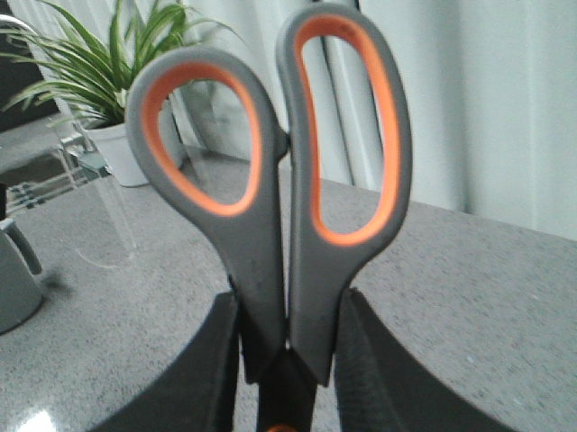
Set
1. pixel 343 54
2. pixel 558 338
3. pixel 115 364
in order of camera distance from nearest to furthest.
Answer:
pixel 558 338 → pixel 115 364 → pixel 343 54

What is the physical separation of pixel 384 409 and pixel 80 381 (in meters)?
0.445

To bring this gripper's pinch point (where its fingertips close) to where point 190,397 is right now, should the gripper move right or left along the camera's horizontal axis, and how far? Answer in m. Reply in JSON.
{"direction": "left", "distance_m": 0.017}

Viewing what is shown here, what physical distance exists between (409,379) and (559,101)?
436mm

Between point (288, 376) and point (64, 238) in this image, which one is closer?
point (288, 376)

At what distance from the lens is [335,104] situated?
66.1cm

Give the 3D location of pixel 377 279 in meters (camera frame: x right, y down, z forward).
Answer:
(0.091, 0.078, 0.473)

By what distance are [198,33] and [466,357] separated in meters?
0.673

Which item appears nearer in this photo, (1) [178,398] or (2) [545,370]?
(1) [178,398]

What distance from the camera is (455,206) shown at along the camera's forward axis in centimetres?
57.5

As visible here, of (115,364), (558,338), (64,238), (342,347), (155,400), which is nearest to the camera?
(155,400)

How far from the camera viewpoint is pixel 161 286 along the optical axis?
549mm

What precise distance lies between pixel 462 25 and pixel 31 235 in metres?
0.772

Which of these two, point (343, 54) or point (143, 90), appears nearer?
point (143, 90)

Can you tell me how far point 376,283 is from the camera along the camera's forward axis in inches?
18.44

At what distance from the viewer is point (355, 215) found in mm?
607

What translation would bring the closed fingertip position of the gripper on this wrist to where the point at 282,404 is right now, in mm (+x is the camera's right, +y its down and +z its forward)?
(-3, 21, 0)

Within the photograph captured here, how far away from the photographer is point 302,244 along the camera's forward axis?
0.125 m

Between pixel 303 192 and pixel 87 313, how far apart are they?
1.614 feet

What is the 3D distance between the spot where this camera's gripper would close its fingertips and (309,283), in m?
0.012

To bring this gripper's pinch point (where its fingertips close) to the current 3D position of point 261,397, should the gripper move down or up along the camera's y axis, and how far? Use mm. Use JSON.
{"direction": "down", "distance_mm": 19}

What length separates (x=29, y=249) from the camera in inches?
24.14

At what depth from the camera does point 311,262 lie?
0.122 m

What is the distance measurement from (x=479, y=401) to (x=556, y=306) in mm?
128

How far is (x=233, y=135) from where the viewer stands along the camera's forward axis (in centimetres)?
89.1

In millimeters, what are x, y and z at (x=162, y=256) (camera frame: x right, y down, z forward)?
(-182, 70, 623)

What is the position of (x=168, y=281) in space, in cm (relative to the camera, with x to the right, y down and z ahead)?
(-15.6, 9.4, 55.7)
